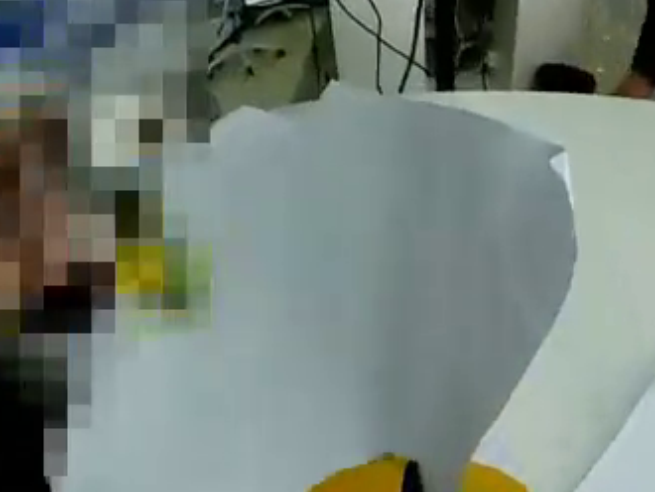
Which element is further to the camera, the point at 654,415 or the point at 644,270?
the point at 644,270

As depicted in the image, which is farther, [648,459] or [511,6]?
[511,6]

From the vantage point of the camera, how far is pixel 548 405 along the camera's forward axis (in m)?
0.18

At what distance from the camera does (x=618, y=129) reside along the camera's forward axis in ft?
1.16

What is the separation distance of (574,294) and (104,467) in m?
0.32

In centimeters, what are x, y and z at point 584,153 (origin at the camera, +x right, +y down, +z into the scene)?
(23.6, -9.1, 33.2)

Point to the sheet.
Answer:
(376, 243)

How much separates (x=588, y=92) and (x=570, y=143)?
1.54 m

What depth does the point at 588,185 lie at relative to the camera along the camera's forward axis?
0.983 feet

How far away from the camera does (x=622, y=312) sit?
0.21 metres

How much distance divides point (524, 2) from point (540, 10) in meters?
0.08

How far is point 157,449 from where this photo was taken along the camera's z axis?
201mm

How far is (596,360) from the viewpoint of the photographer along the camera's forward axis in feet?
0.64

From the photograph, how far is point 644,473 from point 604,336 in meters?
0.09

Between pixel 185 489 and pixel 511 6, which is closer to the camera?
pixel 185 489

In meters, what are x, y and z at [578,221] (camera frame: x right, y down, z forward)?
(0.186, -0.021, 0.273)

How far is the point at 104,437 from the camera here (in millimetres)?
216

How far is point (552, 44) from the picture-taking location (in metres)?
1.48
